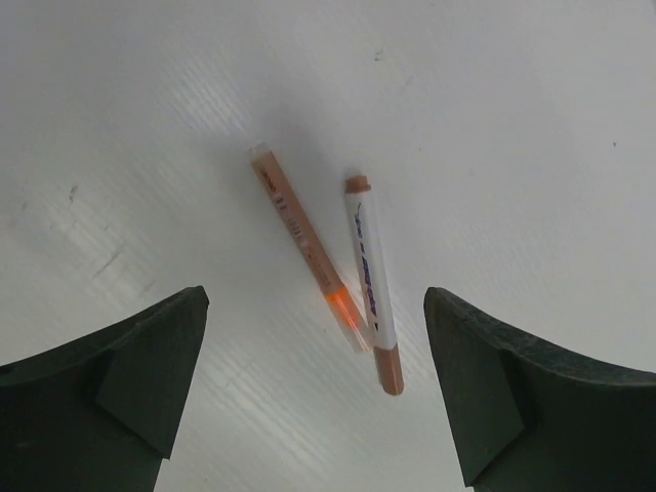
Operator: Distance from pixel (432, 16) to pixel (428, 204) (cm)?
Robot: roughly 8.9 cm
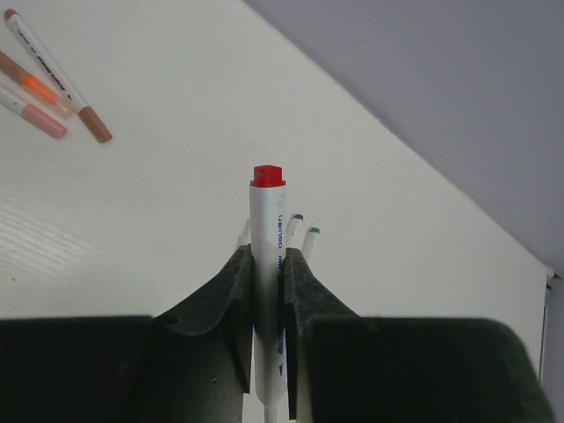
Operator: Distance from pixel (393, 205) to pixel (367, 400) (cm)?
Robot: roughly 47.4 cm
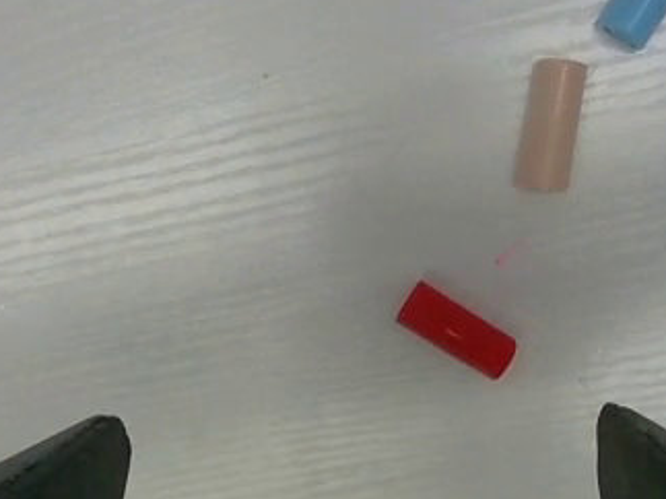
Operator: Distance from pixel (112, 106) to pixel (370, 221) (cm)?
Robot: roughly 7.2 cm
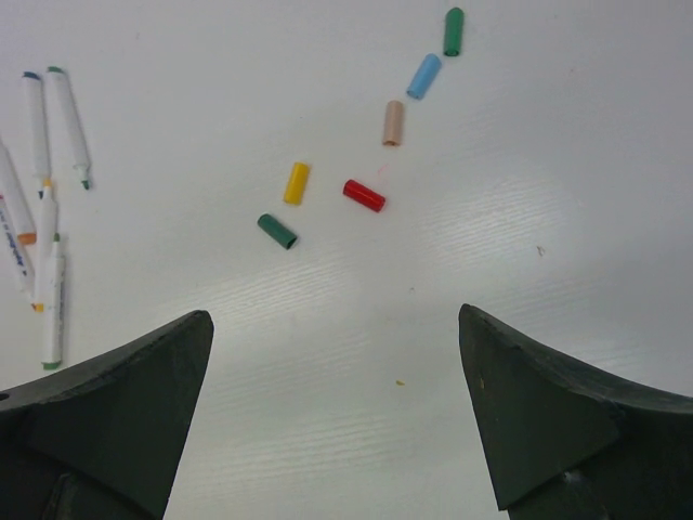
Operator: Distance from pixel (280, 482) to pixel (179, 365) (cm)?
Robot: roughly 22.9 cm
